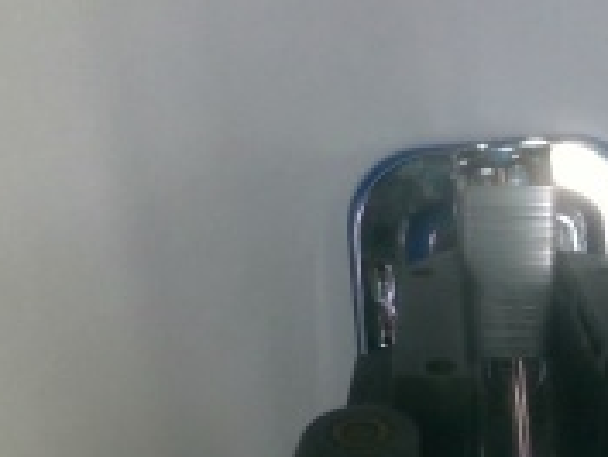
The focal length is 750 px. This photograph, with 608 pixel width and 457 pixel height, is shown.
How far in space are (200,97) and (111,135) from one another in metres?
0.02

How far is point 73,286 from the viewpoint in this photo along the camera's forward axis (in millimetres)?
164

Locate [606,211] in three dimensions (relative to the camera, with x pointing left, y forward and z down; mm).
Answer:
(-51, 121, -3)

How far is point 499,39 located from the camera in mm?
149

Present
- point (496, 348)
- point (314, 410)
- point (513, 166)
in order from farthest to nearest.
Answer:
point (314, 410), point (513, 166), point (496, 348)

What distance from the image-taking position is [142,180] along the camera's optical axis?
16.3 centimetres

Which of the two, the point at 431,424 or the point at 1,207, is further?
the point at 1,207

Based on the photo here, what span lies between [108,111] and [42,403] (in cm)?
6.2

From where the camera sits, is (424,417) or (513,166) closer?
(424,417)

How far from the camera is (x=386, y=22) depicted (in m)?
0.15

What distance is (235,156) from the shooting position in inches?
6.26

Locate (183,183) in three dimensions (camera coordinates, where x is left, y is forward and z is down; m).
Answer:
(0.024, 0.161, -0.009)

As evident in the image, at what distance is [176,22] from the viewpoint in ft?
0.54

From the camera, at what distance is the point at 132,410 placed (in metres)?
0.16

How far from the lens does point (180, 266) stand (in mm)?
159
